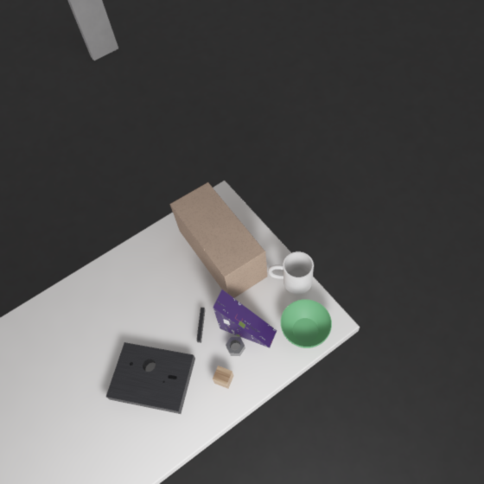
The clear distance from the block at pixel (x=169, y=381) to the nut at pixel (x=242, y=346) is 75 millimeters.
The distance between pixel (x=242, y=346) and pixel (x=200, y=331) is 105 millimeters.
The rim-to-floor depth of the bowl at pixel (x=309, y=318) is 44 millimeters.
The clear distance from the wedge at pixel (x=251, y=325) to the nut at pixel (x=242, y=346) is 7 millimeters.
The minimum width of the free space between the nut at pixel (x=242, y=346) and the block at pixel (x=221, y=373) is 39 millimeters.
